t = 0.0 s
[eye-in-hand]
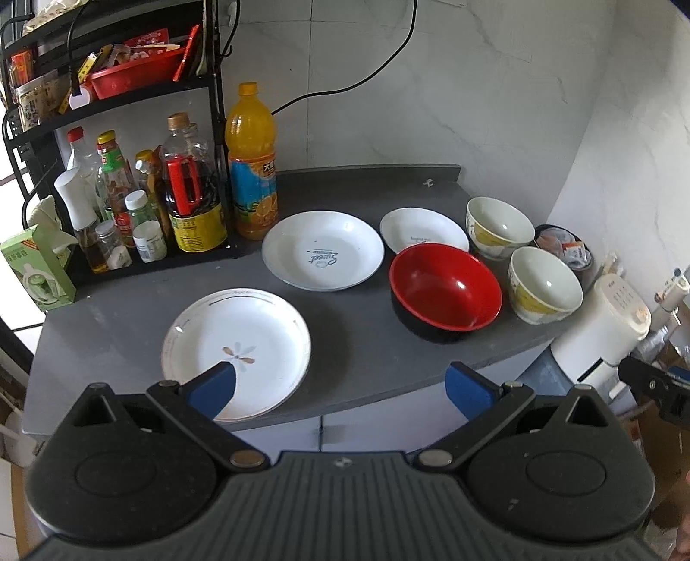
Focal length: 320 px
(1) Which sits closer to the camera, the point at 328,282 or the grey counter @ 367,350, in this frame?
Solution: grey counter @ 367,350
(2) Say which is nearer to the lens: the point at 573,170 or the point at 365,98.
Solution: point at 365,98
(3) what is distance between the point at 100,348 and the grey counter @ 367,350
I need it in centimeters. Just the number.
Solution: 42.2
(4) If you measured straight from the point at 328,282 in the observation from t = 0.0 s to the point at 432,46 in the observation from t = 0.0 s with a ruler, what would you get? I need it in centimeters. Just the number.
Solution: 55.5
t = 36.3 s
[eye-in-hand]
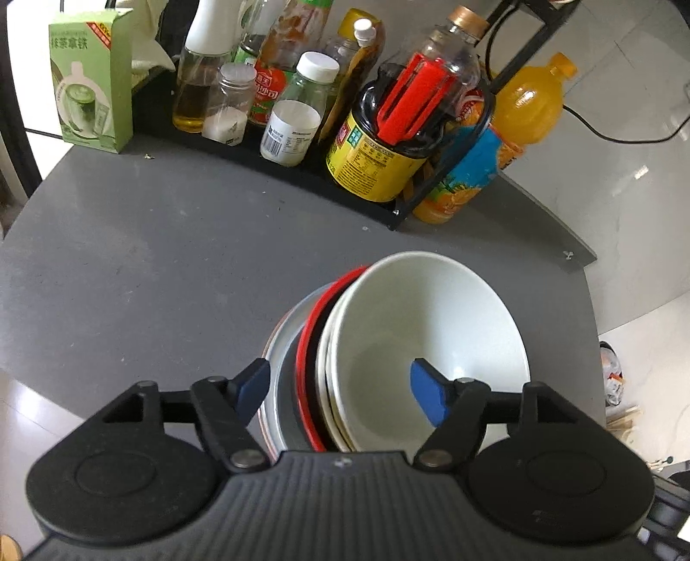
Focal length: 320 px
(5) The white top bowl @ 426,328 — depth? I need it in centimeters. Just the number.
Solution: 23.4
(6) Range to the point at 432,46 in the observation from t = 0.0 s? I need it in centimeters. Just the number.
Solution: 53.2
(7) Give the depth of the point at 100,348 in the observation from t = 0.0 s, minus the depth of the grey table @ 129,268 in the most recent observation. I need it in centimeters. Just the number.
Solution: 15.8
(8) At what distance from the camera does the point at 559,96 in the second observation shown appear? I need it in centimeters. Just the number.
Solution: 23.5
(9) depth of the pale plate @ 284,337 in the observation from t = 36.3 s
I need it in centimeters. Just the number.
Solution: 23.9
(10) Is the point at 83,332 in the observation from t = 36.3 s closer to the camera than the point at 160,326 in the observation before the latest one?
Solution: yes
